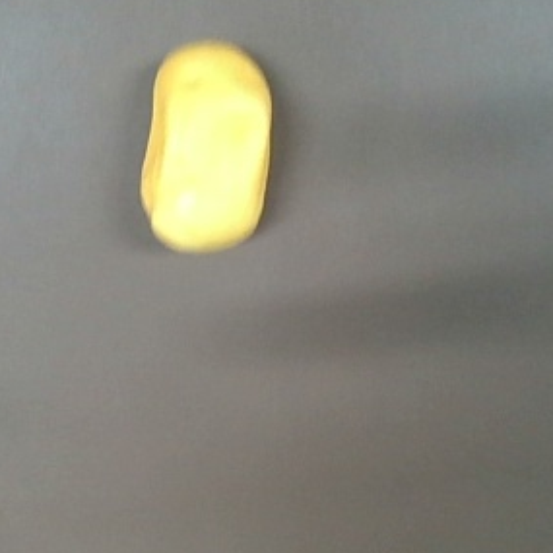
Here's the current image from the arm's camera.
[request] How far does the potato lie from the point of view of this shot?
A. 6.1 inches
B. 12.7 inches
[reply] B. 12.7 inches
[request] Ignore everything else; how wide is the potato?
A. 1.4 inches
B. 2.2 inches
[reply] B. 2.2 inches
[request] how long is the potato actually, not in the image
A. 12.6 inches
B. 1.9 inches
C. 3.6 inches
D. 6.8 inches
[reply] C. 3.6 inches
